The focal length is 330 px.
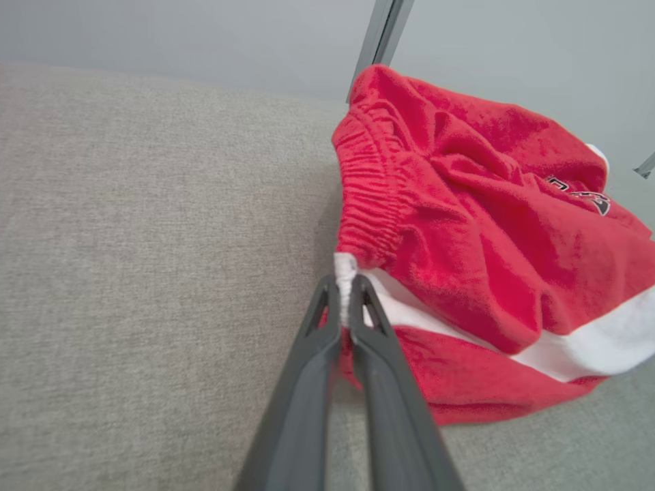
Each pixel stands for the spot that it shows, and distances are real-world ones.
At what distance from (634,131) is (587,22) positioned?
431 millimetres

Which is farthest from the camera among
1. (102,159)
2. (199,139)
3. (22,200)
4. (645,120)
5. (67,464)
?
(645,120)

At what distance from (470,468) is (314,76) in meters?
0.618

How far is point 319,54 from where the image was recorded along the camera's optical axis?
57.6 centimetres

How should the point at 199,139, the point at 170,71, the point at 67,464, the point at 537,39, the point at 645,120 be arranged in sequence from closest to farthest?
the point at 67,464, the point at 199,139, the point at 170,71, the point at 537,39, the point at 645,120

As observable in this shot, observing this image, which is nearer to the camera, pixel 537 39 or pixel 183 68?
pixel 183 68

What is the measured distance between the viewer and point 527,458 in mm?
134

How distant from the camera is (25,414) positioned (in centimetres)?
10.5

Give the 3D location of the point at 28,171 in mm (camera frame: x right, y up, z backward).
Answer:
(-148, 37, -173)

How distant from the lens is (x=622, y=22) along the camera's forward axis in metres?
0.624

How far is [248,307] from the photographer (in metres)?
0.147

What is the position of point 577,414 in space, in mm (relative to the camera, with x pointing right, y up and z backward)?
(127, -86, -153)

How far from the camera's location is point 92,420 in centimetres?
10.8

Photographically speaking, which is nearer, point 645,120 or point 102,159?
point 102,159

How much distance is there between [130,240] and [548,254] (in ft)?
0.656

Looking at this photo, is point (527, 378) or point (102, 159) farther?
point (102, 159)

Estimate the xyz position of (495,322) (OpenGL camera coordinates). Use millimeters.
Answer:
(62, -28, -117)

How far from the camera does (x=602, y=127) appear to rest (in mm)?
822

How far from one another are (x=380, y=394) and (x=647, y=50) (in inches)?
41.41

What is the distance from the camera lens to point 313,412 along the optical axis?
0.062 meters

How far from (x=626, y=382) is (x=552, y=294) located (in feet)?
0.325

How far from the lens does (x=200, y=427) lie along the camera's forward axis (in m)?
0.113

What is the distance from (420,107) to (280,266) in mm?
109
